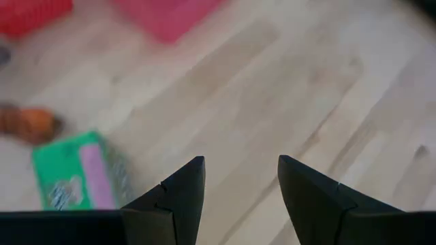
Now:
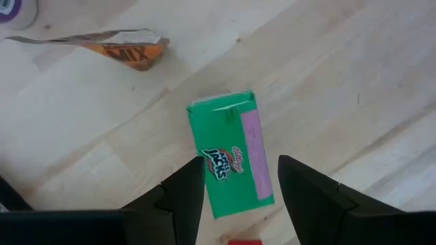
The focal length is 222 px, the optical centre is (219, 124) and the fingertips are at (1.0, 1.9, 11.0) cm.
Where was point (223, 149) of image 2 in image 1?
[63, 181]
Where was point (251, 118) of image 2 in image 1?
[90, 149]
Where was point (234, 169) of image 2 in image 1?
[72, 199]
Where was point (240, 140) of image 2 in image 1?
[78, 170]
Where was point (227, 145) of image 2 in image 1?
[65, 177]
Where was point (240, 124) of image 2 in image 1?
[77, 156]
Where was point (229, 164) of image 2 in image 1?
[67, 196]
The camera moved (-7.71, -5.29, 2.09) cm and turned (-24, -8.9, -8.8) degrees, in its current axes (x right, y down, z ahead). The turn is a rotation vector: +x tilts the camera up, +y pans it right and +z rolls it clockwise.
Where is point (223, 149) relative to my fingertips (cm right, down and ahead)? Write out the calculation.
In image 1: (63, 181)
Lens distortion: small
Corrected for the turn = (63, 181) rotated by (24, 8.9, 8.8) degrees = (110, 66)
Parallax in x = 110 − 223 = -113 px
Pixels from centre = 110 − 219 = -109 px
Depth = (focal length × move right − pixels from centre × move ahead) ÷ parallax = (222 × (-7.71) − (-109) × 2.09) ÷ (-113) = (-1711.62 − (-227.81)) ÷ (-113) = -1483.81 ÷ (-113) = 13.1 cm
Right of the camera = (x − centre x) × depth ÷ focal length = (223 − 219) × 13.1 ÷ 222 = 0.2 cm
Down from the camera = (y − centre y) × depth ÷ focal length = (149 − 124) × 13.1 ÷ 222 = 1.5 cm
From the fingertips = (right, down, depth) − fingertips = (0.2, 1.5, 13.1) − (1.0, 1.9, 11.0) = (-0.8, -0.4, 2.1) cm
Would closing now pinch that exact spot? no
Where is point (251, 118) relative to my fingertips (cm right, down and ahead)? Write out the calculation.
In image 1: (90, 149)
Lens distortion: small
Corrected for the turn = (90, 149) rotated by (24, 8.9, 8.8) degrees = (132, 38)
Parallax in x = 132 − 251 = -119 px
Pixels from centre = 132 − 219 = -87 px
Depth = (focal length × move right − pixels from centre × move ahead) ÷ parallax = (222 × (-7.71) − (-87) × 2.09) ÷ (-119) = (-1711.62 − (-181.83)) ÷ (-119) = -1529.79 ÷ (-119) = 12.9 cm
Right of the camera = (x − centre x) × depth ÷ focal length = (251 − 219) × 12.9 ÷ 222 = 1.9 cm
Down from the camera = (y − centre y) × depth ÷ focal length = (118 − 124) × 12.9 ÷ 222 = -0.3 cm
From the fingertips = (right, down, depth) − fingertips = (1.9, -0.3, 12.9) − (1.0, 1.9, 11.0) = (0.9, -2.2, 1.9) cm
Would closing now pinch that exact spot? no
